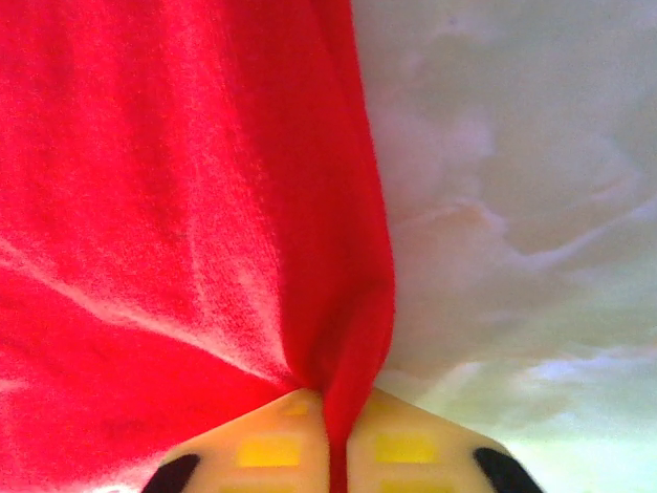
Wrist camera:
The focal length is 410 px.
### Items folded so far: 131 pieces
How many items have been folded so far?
131 pieces

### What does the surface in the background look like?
It is a pale, whitish surface with soft creases or wrinkles.

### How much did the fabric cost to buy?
The photo doesn't show a price, so I can't tell what it cost.

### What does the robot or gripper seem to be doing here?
It seems to be gripping a piece of red cloth between its fingers, perhaps to move or fold it.

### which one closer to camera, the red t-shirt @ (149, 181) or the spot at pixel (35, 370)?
The red t-shirt @ (149, 181).

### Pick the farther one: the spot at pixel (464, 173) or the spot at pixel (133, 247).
My answer is the spot at pixel (133, 247).

